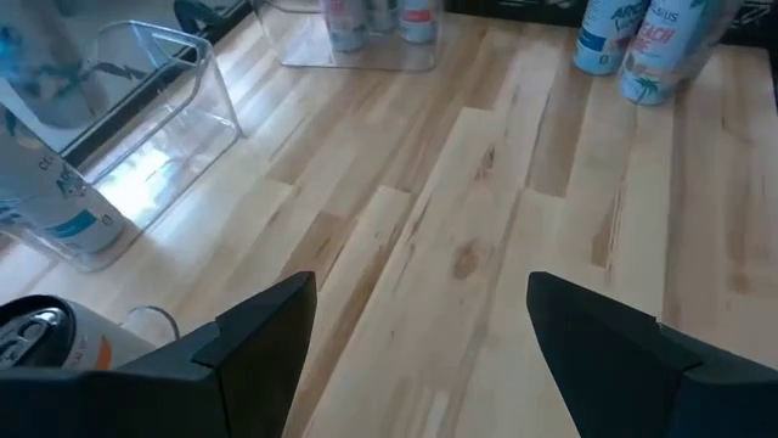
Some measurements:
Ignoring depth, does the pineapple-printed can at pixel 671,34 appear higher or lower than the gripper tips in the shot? The pineapple-printed can at pixel 671,34 is higher in the shot.
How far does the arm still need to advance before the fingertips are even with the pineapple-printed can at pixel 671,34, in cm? About 32 centimeters along the axis.
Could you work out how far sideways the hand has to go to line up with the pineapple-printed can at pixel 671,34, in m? Looks like 0.26 meters right.
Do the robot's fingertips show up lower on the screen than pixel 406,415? No.
